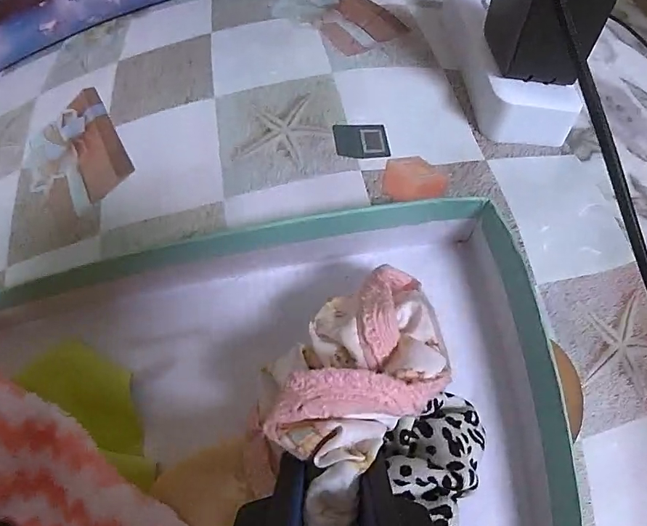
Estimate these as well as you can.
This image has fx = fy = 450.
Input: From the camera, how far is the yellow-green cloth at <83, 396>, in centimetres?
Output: 14.3
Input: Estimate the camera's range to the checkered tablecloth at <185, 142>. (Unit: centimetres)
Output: 21.0
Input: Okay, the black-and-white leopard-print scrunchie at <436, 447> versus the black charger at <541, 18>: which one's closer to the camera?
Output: black-and-white leopard-print scrunchie
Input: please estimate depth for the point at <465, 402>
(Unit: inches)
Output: 5.6
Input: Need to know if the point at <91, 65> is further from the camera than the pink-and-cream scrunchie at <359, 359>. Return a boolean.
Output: True
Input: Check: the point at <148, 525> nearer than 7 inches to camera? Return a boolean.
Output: True
